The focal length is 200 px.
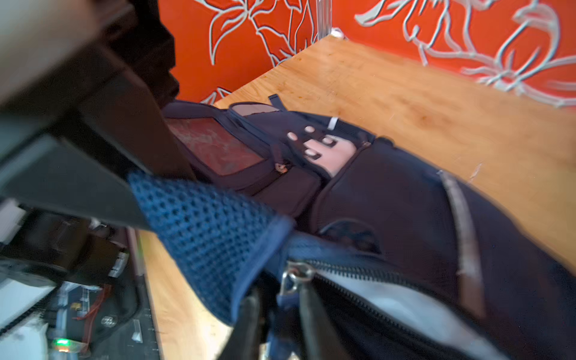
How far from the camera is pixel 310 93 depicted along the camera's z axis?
51.3cm

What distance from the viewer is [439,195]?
8.60 inches

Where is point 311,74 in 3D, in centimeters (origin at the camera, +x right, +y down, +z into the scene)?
(8.4, -26.1, 56.4)

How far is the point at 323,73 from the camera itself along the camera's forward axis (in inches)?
21.86

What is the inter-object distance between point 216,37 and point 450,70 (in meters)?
0.588

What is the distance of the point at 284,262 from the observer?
8.3 centimetres

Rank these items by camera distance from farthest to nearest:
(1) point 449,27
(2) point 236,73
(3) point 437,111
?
(2) point 236,73, (1) point 449,27, (3) point 437,111

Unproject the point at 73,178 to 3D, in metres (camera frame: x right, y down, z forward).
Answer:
(-0.065, 0.002, 0.063)

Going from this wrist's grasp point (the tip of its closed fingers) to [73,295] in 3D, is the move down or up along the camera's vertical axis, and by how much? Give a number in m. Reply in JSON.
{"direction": "down", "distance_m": 0.127}

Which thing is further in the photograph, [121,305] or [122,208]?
[121,305]

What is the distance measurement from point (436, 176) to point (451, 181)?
0.047ft

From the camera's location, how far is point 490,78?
42.6 cm

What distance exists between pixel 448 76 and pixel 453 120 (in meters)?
0.145

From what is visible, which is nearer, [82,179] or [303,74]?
[82,179]

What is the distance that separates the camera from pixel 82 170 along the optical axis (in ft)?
0.209

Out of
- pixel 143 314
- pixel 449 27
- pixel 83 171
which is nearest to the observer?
pixel 83 171

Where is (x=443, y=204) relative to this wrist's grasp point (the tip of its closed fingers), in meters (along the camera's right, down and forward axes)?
(0.171, -0.020, 0.116)

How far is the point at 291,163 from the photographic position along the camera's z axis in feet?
0.745

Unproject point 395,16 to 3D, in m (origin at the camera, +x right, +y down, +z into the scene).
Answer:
(0.293, -0.376, 0.512)

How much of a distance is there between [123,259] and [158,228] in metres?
0.358

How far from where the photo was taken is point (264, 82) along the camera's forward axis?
591 millimetres

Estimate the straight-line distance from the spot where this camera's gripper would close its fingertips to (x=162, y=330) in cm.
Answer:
28.1

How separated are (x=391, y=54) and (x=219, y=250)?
0.662 meters

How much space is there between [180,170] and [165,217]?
1.9 cm

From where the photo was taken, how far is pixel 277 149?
0.764 feet

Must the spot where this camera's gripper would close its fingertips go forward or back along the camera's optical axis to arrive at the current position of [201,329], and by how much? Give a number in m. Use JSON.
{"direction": "forward", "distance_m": 0.170}

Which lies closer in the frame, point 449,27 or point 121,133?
point 121,133
